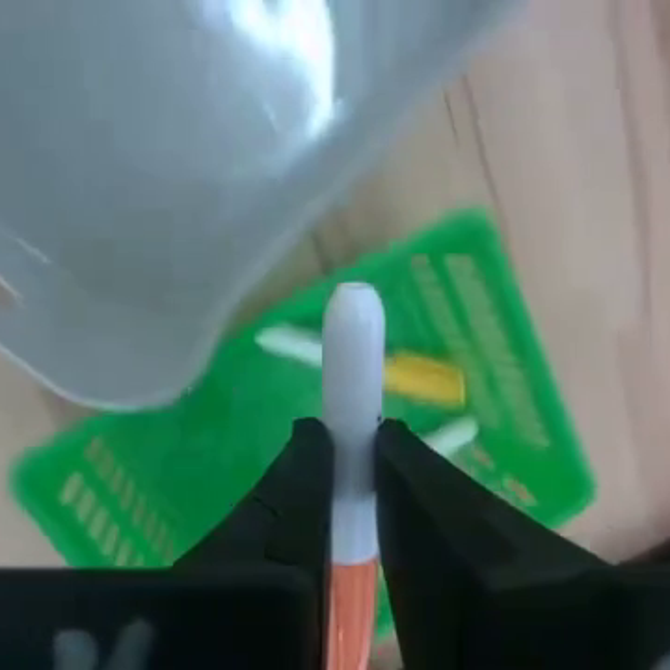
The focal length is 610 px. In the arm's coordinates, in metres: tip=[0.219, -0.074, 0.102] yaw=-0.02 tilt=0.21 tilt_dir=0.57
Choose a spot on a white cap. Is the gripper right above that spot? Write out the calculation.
White cap: at (350, 402)
Going straight down, the gripper lands at: (269, 313)
Error right in the image ~ -0.003 m
Error up in the image ~ 0.011 m (measured in the arm's xy plane; from this camera angle, the point appears below the landing spot)
Image right, in the arm's axes = (cos(yaw), sin(yaw)) = (cos(-0.02), sin(-0.02)) = (1.000, -0.020)
Image up, in the arm's axes = (-sin(yaw), cos(yaw)) = (0.020, 1.000)
Move = error right * image right + error up * image up = -0.003 * (1.000, -0.020) + 0.011 * (0.020, 1.000) = (-0.003, 0.011) m
Goal = tip + move = (0.219, -0.074) + (-0.003, 0.011) = (0.216, -0.063) m
Length of the move = sqrt((-0.003)**2 + 0.011**2) = 0.011 m
Lined up (within 0.02 m)? 0.011 < 0.02, so yes
